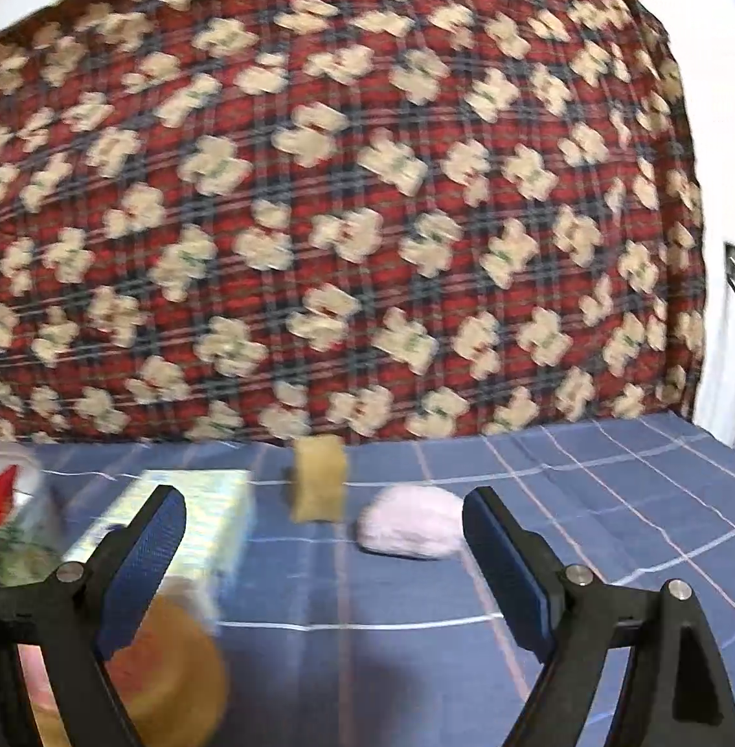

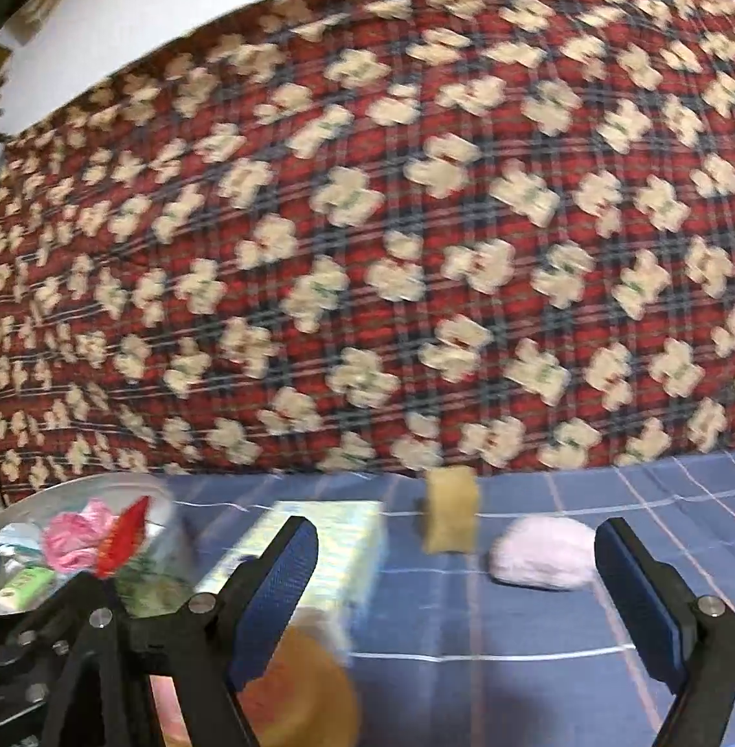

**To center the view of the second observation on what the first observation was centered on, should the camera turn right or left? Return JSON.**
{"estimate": "right"}

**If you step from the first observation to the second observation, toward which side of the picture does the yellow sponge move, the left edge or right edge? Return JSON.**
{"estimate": "right edge"}

